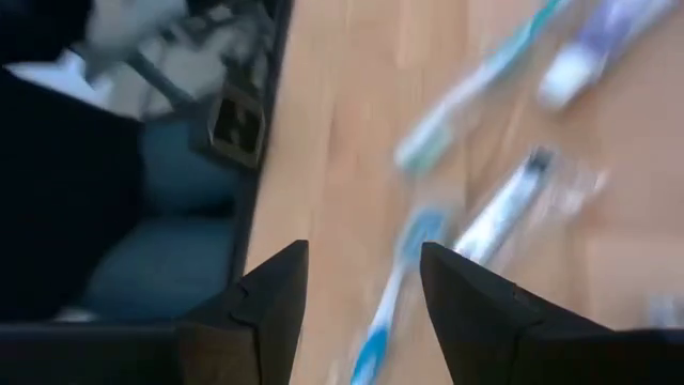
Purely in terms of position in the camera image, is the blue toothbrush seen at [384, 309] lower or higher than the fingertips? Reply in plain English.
The blue toothbrush seen at [384, 309] is lower in the camera image.
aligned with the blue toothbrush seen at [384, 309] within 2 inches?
No.
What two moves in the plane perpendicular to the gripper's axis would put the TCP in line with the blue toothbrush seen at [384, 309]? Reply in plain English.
Aligning the claw with the blue toothbrush seen at [384, 309] in the gripper frame takes 14 millimeters to the right and 70 millimeters down.
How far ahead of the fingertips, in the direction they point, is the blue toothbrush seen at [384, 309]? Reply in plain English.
Ignoring sideways offset, the blue toothbrush seen at [384, 309] is ahead of the fingertips along the approach axis by 60 millimeters.
